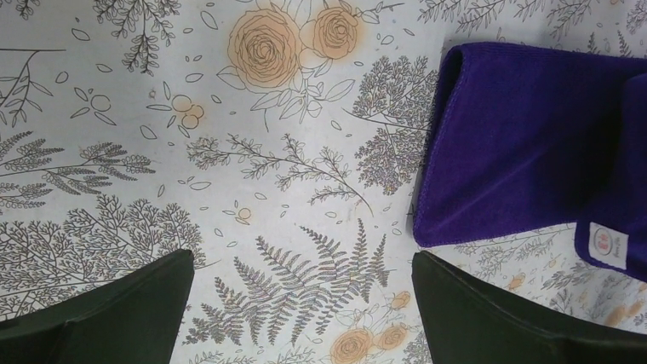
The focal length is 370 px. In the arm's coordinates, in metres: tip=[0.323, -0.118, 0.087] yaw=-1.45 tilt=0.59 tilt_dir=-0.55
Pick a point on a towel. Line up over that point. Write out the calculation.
Towel: pixel (524, 153)
Going straight down, the gripper lands at: (251, 189)
Error right in the image ≈ 0.214 m
Error up in the image ≈ 0.003 m
Image right, in the arm's axes = (cos(yaw), sin(yaw)) = (cos(-1.45), sin(-1.45)) = (0.121, -0.993)
Image up, in the arm's axes = (-sin(yaw), cos(yaw)) = (0.993, 0.121)
Move = error right × image right + error up × image up = 0.214 × (0.121, -0.993) + 0.003 × (0.993, 0.121) = (0.029, -0.212) m
New position = tip + move = (0.323, -0.118) + (0.029, -0.212) = (0.352, -0.330) m
Distance to move = √(0.029² + (-0.212)²) = 0.214 m
Already lined up (within 0.02 m)? 0.214 ≥ 0.02, so no
